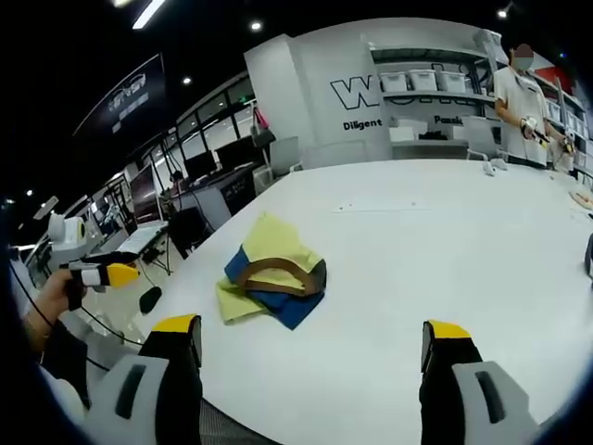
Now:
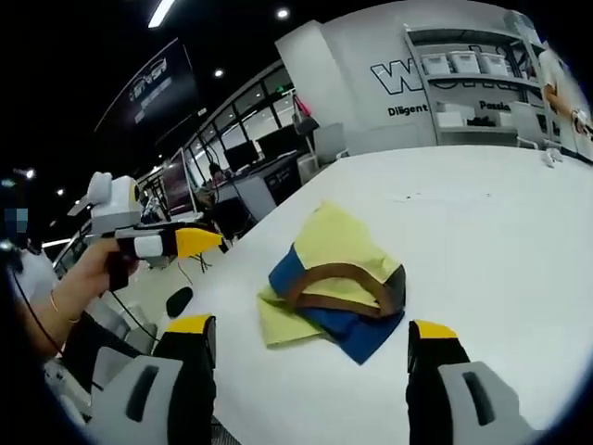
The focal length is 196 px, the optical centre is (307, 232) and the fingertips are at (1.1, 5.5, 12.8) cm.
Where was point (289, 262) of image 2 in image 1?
[239, 258]
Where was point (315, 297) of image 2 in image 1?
[258, 283]
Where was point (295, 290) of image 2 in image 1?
[243, 278]
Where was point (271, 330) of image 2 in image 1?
[226, 310]
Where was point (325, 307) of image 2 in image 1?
[265, 290]
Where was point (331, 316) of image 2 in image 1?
[269, 296]
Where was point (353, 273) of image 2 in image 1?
[285, 265]
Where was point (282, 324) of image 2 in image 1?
[234, 305]
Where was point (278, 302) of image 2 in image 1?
[232, 289]
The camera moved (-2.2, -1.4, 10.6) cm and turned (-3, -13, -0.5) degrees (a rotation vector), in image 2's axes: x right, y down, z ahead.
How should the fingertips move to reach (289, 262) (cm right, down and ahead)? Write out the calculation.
In image 1: (239, 258)
Lens distortion: too large to triangulate
Depth: about 26.7 cm
Right of the camera = (x - centre x) * depth / focal length = (289 - 307) * 26.7 / 196 = -2.5 cm
Down from the camera = (y - centre y) * depth / focal length = (262 - 232) * 26.7 / 196 = 4.1 cm
From the fingertips = (right, down, depth) - fingertips = (-2.5, 4.1, 26.7) - (1.1, 5.5, 12.8) = (-3.6, -1.4, 13.9) cm
Would the fingertips close on that exact spot? no
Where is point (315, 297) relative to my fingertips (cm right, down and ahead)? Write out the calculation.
In image 1: (258, 283)
Lens distortion: small
Without the rotation = (258, 283) rotated by (3, 13, 0.5) degrees = (303, 271)
Parallax in y = 271 - 297 = -26 px
Pixels from centre = 271 - 232 = 39 px
Depth = (focal length * move down - pixels from centre * move ahead) / parallax = (196 * (-1.4) - 39 * 10.6) / (-26) = (-274.4 - 413.4) / (-26) = -687.8 / (-26) = 26.5 cm
Right of the camera: about 1.1 cm
Down from the camera: about 9.1 cm
From the fingertips = (right, down, depth) - fingertips = (1.1, 9.1, 26.5) - (1.1, 5.5, 12.8) = (0.0, 3.6, 13.7) cm
Would the fingertips close on that exact spot? no
